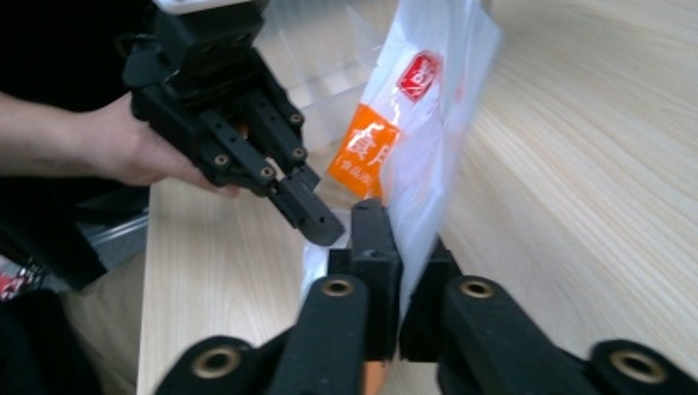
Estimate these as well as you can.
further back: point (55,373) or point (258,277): point (55,373)
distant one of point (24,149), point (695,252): point (24,149)
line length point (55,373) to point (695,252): 49 cm
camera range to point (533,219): 25 cm
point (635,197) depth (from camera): 24 cm
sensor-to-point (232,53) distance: 20 cm
